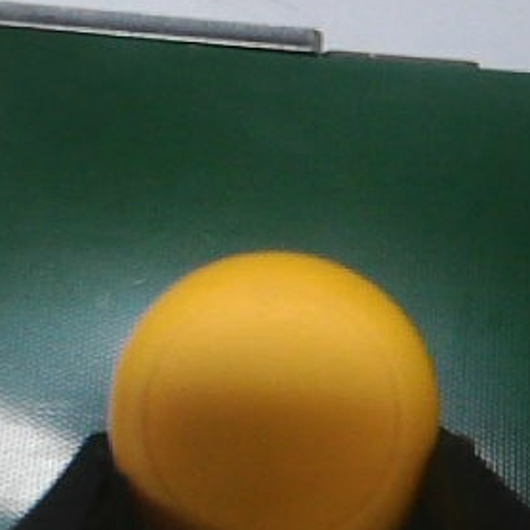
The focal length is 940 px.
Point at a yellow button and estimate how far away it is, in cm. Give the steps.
Pixel: (275, 410)
Opposite edges: (119, 365), (420, 475)
Apparent size = sqrt((420 - 119)**2 + (475 - 365)**2) = 320 px
True size ~ 4.0 cm
Distance from the camera = focal length * true size / apparent size = 940 * 4.0 / 320 = 11.8 cm
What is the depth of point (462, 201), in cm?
19.9
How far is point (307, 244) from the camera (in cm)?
19.6
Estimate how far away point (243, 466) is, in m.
0.110
